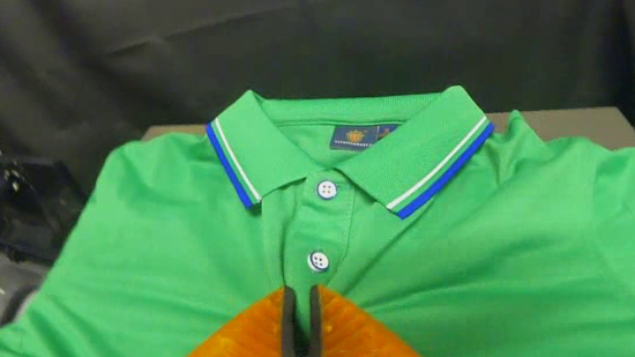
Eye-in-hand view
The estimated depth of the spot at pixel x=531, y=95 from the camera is 29 inches.
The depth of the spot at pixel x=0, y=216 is 19 inches.
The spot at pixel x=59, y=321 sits 6 inches from the camera.
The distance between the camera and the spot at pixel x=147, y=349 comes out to 6 inches.
